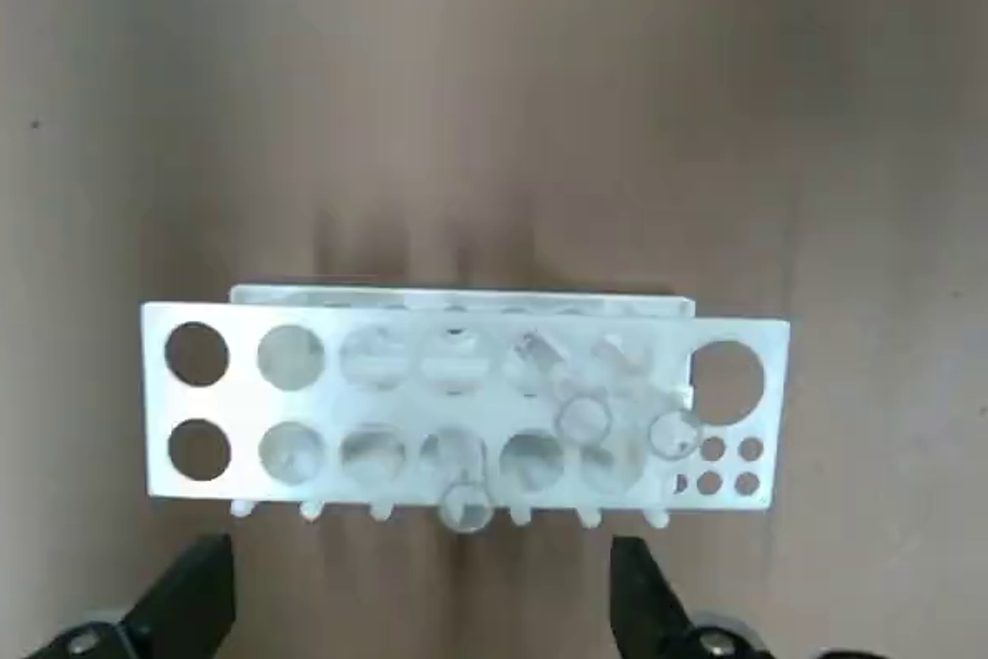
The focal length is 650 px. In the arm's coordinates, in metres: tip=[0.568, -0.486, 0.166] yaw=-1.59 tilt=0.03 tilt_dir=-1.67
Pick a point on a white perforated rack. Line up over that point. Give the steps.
White perforated rack: pixel (469, 403)
Spot straight below the gripper: (433, 454)
Gap right in the image ≈ 0.013 m
Gap up in the image ≈ 0.019 m
Image right, in the arm's axes = (cos(yaw), sin(yaw)) = (cos(-1.59), sin(-1.59)) = (-0.019, -1.000)
Image up, in the arm's axes = (-sin(yaw), cos(yaw)) = (1.000, -0.019)
Move = gap right * image right + gap up * image up = 0.013 * (-0.019, -1.000) + 0.019 * (1.000, -0.019) = (0.019, -0.013) m
Target = tip + move = (0.568, -0.486) + (0.019, -0.013) = (0.587, -0.499) m
Length of the move = sqrt(0.019^2 + (-0.013)^2) = 0.023 m
Lined up to begin with (within 0.02 m)? 0.023 >= 0.02, so no
